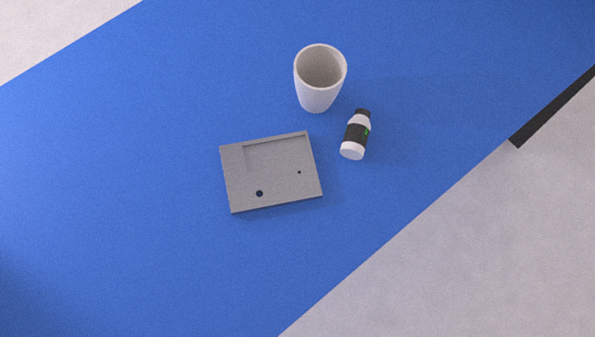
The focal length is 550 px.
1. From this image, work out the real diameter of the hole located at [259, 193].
Approx. 0.013 m
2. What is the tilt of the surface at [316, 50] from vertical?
Approx. 3°
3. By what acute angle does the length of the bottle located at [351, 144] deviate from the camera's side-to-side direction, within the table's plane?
Approx. 73°
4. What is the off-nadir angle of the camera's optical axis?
Approx. 21°
